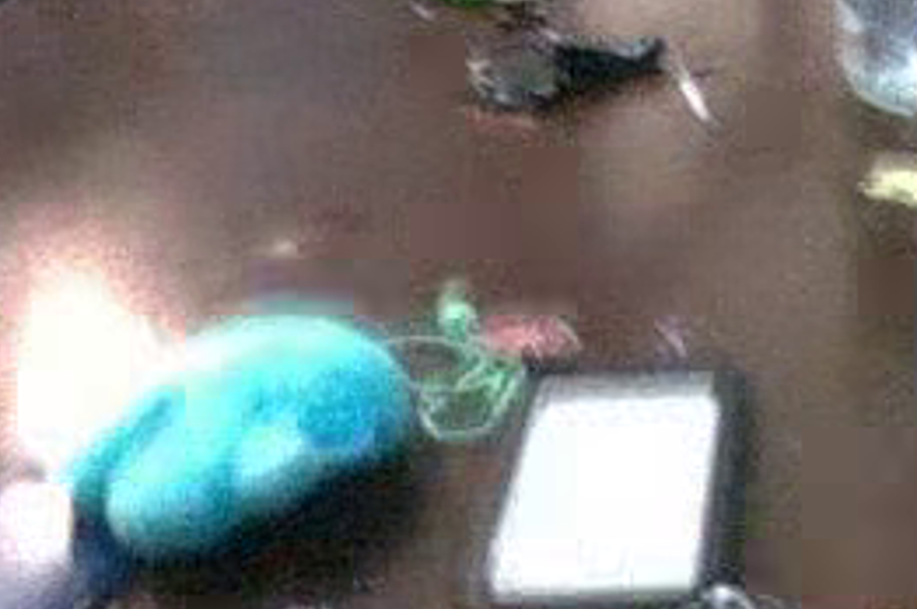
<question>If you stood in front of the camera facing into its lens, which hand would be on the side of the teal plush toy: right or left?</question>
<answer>right</answer>
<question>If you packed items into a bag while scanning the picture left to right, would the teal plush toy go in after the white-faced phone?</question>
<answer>no</answer>
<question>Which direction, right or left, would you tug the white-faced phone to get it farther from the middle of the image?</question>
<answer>right</answer>
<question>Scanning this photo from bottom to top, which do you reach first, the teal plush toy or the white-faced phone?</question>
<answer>the white-faced phone</answer>
